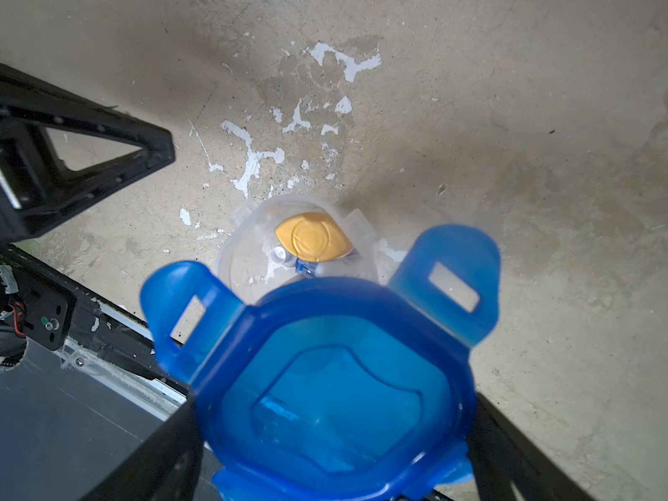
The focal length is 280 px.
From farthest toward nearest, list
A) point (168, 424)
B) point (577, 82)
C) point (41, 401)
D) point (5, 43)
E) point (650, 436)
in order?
point (41, 401)
point (5, 43)
point (650, 436)
point (577, 82)
point (168, 424)

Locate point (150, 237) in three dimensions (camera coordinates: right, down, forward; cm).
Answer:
(-20.0, -1.3, 30.5)

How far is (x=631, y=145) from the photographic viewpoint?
219 millimetres

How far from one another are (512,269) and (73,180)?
31.7cm

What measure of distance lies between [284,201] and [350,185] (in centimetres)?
6.5

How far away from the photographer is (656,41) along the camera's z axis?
0.685 ft

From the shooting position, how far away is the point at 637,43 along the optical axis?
0.21 m

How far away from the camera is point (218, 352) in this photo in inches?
3.18

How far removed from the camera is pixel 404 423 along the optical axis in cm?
8.8

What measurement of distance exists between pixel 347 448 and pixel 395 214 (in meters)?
0.20

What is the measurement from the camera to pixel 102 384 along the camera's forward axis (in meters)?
0.34

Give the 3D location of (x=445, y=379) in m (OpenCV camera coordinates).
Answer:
(0.032, 0.035, 0.082)

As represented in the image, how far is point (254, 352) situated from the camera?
8.0 cm

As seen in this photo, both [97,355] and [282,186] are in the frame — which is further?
[97,355]

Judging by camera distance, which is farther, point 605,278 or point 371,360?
point 605,278

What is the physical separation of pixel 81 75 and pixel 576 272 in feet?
1.67

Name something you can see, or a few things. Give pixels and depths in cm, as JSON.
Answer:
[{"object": "blue lid", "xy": [333, 380], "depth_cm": 8.3}]

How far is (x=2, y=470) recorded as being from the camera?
38.4 cm
